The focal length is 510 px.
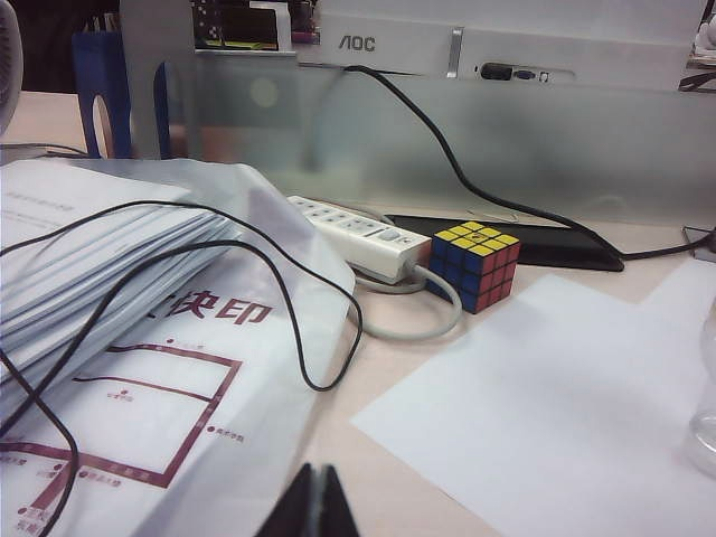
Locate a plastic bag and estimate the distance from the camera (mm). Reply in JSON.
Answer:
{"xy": [269, 364], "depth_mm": 336}

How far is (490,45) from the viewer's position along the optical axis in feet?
2.40

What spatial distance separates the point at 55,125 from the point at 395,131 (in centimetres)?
66.6

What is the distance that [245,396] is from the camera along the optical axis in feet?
1.02

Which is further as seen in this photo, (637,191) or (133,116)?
(637,191)

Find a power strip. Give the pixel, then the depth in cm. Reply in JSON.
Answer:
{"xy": [358, 235], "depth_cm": 48.4}

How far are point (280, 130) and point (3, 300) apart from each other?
16.22 inches

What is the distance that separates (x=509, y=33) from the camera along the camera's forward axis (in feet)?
2.36

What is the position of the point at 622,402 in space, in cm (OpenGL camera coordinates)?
(17.8, -9.3, -35.6)

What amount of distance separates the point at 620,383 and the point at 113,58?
0.55 meters

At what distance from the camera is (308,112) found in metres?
0.63

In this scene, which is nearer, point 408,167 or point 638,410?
point 638,410

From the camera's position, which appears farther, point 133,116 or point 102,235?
point 133,116

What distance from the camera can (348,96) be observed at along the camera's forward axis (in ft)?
2.03

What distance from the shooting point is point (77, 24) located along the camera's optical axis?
1694 millimetres

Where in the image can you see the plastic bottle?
(708, 431)

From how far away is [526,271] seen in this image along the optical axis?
0.53m

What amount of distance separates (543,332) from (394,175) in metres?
0.32

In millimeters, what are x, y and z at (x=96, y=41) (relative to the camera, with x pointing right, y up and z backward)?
(-266, 224, -500)

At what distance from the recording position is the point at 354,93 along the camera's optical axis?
0.62 m
